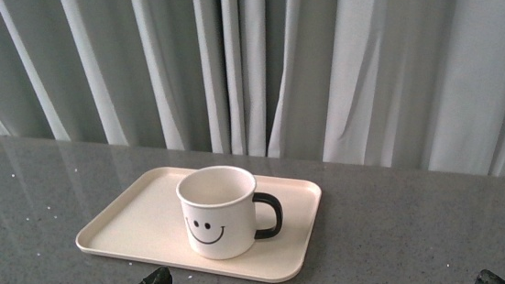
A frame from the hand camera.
<question>How far away does the mug at pixel x=214, y=225 sit from the point where this was shot?</question>
<answer>0.410 metres.</answer>
<question>I need the width of the mug at pixel x=214, y=225.</question>
<answer>0.110 metres.</answer>
